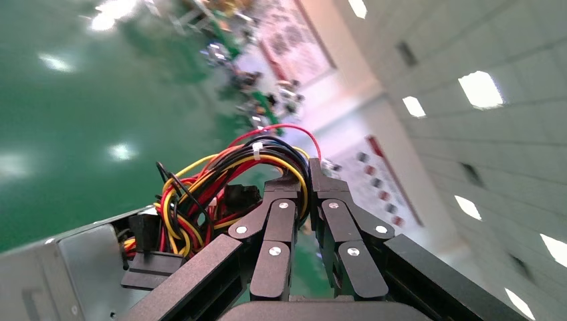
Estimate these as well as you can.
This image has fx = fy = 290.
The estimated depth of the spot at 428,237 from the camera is 260.2 inches.
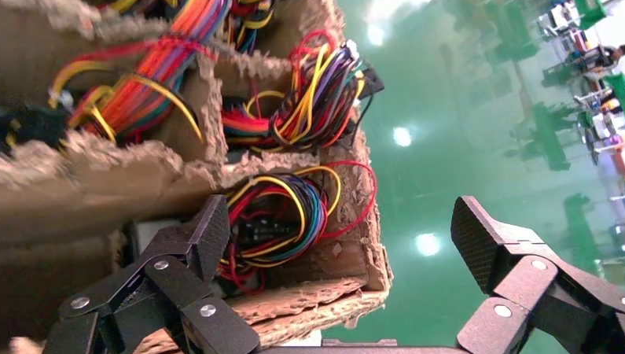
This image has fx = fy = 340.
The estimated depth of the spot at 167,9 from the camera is 8.3 inches.
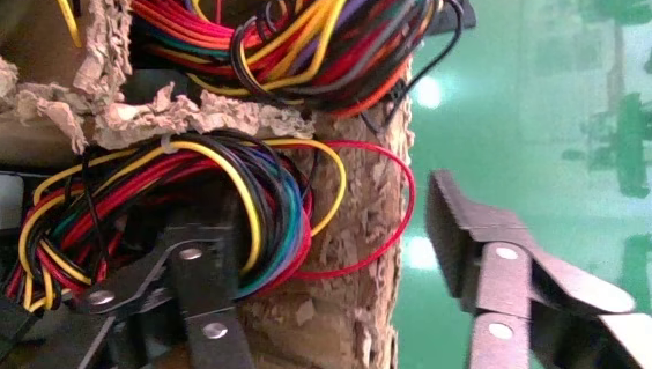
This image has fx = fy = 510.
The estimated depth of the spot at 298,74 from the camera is 5.6 inches.
